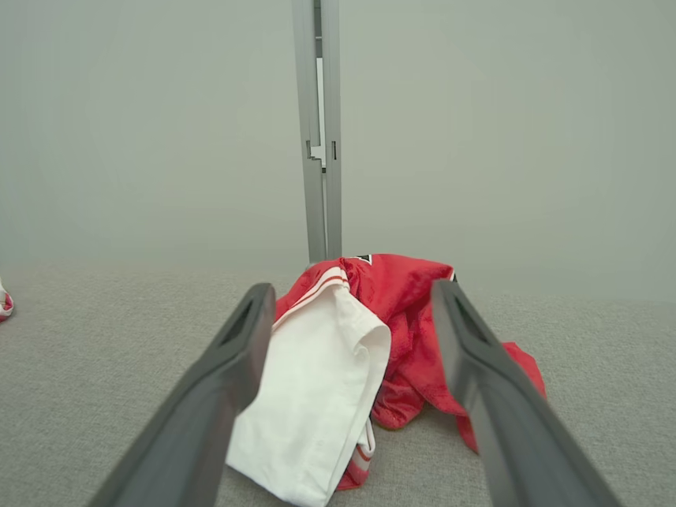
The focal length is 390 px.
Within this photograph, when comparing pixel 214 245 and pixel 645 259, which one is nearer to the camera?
pixel 645 259

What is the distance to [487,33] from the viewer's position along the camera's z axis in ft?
2.10

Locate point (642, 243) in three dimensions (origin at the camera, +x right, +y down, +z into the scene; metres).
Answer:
(0.570, -0.019, 0.715)

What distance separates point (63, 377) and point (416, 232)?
2.062 feet

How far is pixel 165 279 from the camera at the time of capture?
507 millimetres

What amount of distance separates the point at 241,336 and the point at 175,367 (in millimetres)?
283

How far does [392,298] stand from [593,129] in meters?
0.60

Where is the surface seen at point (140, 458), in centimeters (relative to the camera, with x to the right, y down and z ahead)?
(-3.1, 3.2, 6.0)

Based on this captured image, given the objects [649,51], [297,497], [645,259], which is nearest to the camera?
[297,497]

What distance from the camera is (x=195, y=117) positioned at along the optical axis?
78.7cm

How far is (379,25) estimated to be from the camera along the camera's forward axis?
2.187 feet

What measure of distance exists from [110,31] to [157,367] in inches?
28.94

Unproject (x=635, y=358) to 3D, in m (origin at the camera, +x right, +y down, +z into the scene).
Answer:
(0.266, 0.094, 0.339)

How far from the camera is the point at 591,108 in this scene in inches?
25.60

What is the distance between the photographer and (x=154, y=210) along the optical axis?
0.89 meters

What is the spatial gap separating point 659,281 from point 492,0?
605mm

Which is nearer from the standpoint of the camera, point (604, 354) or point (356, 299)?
point (356, 299)

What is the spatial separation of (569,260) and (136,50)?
0.94 metres

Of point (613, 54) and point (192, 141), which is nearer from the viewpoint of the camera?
point (613, 54)

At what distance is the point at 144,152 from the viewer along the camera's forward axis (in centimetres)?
83.6

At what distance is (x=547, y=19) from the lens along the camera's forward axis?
617 millimetres

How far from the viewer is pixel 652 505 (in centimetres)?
21.4

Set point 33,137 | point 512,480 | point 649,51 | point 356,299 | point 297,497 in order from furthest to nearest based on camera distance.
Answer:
point 33,137
point 649,51
point 356,299
point 297,497
point 512,480
